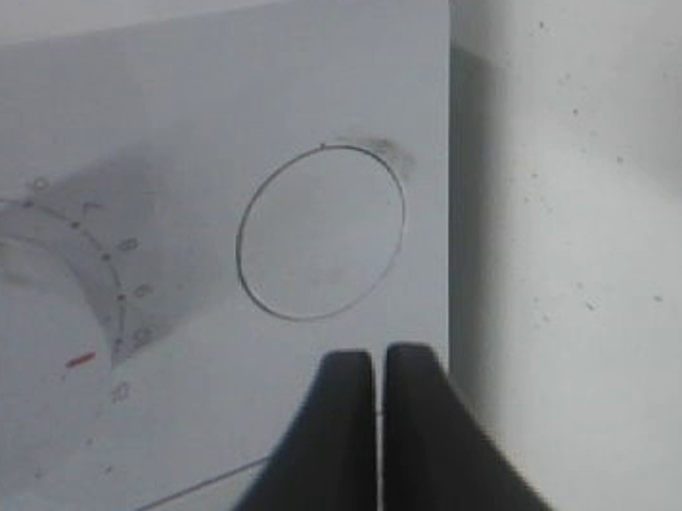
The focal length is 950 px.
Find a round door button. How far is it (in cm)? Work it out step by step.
Position in the image: (322, 234)
Opposite edges: (263, 299), (382, 169)
Size in the image = √((382 − 263)² + (299 − 169)²) = 176 px
True size ≈ 3.2 cm
Depth = focal length × true size / size in the image = 950 × 3.2 / 176 = 17.3 cm
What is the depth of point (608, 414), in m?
0.177
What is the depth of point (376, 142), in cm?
17.5
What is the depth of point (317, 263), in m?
0.177
